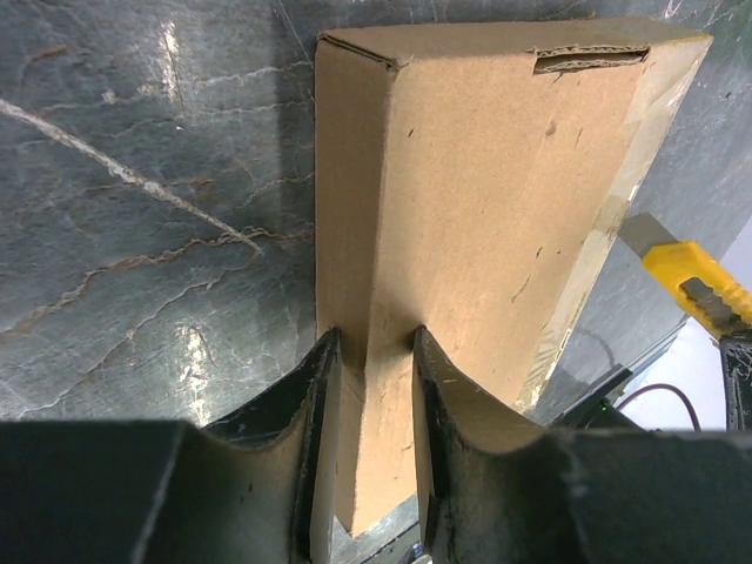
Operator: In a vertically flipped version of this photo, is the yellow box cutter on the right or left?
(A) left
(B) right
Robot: B
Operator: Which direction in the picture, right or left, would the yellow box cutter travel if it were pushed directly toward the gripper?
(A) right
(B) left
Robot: B
